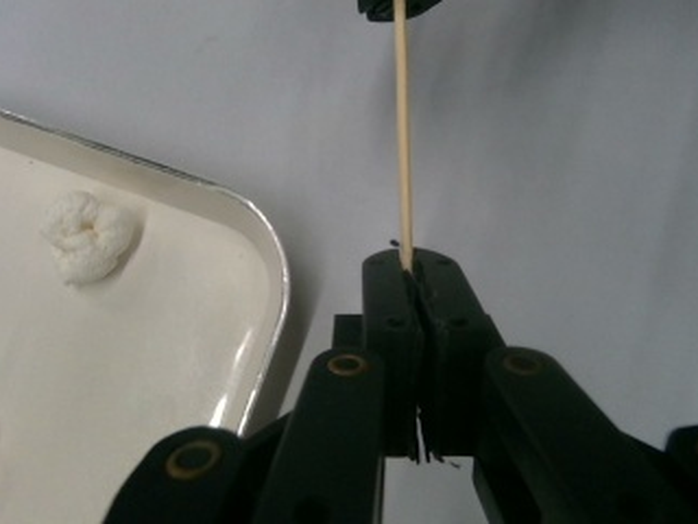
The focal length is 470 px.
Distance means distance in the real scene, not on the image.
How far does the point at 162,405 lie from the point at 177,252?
46 millimetres

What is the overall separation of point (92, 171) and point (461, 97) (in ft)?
0.38

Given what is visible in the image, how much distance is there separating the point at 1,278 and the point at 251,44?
109mm

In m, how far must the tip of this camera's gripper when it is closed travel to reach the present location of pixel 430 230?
0.04

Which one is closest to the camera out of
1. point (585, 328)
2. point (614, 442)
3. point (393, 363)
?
point (614, 442)

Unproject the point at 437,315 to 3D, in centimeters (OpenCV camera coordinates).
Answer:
(1.5, 0.9, 7.9)

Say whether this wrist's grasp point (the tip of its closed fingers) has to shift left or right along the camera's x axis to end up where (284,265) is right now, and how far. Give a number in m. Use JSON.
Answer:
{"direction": "left", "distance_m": 0.029}

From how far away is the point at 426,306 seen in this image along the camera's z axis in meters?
0.08

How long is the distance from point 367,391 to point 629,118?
0.13m

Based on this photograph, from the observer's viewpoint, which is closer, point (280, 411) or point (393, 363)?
point (393, 363)

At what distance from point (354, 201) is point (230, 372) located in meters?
0.06

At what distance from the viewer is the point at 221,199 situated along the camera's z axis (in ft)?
0.43

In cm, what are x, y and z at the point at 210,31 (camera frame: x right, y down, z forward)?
(-4.6, -7.7, 15.7)

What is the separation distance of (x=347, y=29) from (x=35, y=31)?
0.11m

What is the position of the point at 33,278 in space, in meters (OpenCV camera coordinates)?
(-0.098, 0.005, 0.147)

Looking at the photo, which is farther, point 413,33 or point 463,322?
point 413,33

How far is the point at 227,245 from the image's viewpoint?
0.14 m

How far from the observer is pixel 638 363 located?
134mm

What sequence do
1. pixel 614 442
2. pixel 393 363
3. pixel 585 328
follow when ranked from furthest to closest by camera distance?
pixel 585 328 > pixel 393 363 > pixel 614 442

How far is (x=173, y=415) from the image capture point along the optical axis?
0.14 m

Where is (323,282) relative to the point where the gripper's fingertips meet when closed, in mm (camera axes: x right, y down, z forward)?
(-19, 0, 31)

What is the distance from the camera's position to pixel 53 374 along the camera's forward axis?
14.2 cm

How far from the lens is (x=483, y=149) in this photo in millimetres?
145

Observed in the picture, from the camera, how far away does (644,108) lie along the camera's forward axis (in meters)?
0.14

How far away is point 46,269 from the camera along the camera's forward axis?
0.482 feet

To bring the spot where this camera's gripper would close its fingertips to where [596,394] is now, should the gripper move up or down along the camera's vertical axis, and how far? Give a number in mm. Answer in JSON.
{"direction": "down", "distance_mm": 31}
